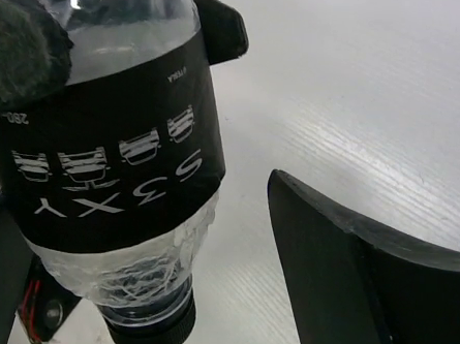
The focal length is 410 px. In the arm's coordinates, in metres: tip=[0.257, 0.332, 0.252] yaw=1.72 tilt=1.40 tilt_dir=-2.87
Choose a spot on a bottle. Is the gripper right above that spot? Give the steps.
Bottle: pixel (111, 165)
Spot straight below the gripper: (155, 182)
Gap right in the image ≈ 0.029 m (measured parallel to the ground, though from here the point appears left of the landing spot)
Gap up in the image ≈ -0.018 m (measured parallel to the ground, though from here the point appears above the landing spot)
Image right, in the arm's axes = (cos(yaw), sin(yaw)) = (cos(1.72), sin(1.72)) = (-0.149, 0.989)
Image up, in the arm's axes = (-sin(yaw), cos(yaw)) = (-0.989, -0.149)
Move = gap right * image right + gap up * image up = 0.029 * (-0.149, 0.989) + (-0.018) * (-0.989, -0.149) = (0.013, 0.031) m
New position = tip + move = (0.257, 0.332) + (0.013, 0.031) = (0.270, 0.363) m
Length of the move = sqrt(0.013^2 + 0.031^2) = 0.034 m
Lined up (within 0.02 m)? 0.034 >= 0.02, so no
